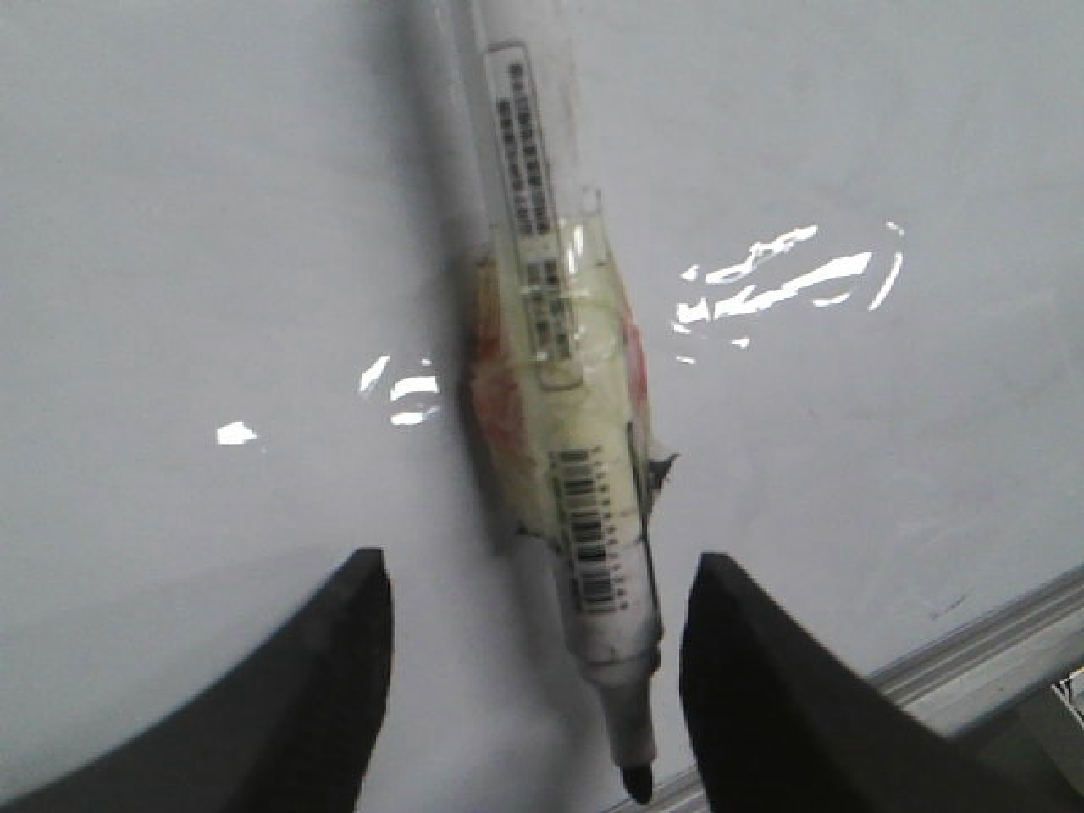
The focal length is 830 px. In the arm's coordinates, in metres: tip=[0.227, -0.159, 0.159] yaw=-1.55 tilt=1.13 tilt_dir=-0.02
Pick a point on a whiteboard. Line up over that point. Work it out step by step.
Whiteboard: at (840, 185)
Where the gripper would land: (513, 715)
Offset right in the picture ≈ 0.056 m
Offset up in the picture ≈ 0.086 m
Picture right, in the arm's axes = (cos(yaw), sin(yaw)) = (cos(-1.55), sin(-1.55)) = (0.021, -1.000)
Picture up, in the arm's axes = (-sin(yaw), cos(yaw)) = (1.000, 0.021)
Move = offset right · picture right + offset up · picture up = 0.056 · (0.021, -1.000) + 0.086 · (1.000, 0.021) = (0.087, -0.054) m
New position = tip + move = (0.227, -0.159) + (0.087, -0.054) = (0.314, -0.213) m
Length of the move = √(0.087² + (-0.054)²) = 0.102 m
Lined up to begin with (within 0.02 m)? 0.102 ≥ 0.02, so no
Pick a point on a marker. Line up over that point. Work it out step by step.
Marker: at (559, 380)
Where the gripper would land: (513, 715)
Offset right in the picture ≈ -0.001 m
Offset up in the picture ≈ 0.023 m
Picture right, in the arm's axes = (cos(yaw), sin(yaw)) = (cos(-1.55), sin(-1.55)) = (0.021, -1.000)
Picture up, in the arm's axes = (-sin(yaw), cos(yaw)) = (1.000, 0.021)
Move = offset right · picture right + offset up · picture up = -0.001 · (0.021, -1.000) + 0.023 · (1.000, 0.021) = (0.023, 0.001) m
New position = tip + move = (0.227, -0.159) + (0.023, 0.001) = (0.250, -0.158) m
Length of the move = √(0.023² + 0.001²) = 0.023 m
Lined up to begin with (within 0.02 m)? 0.023 ≥ 0.02, so no
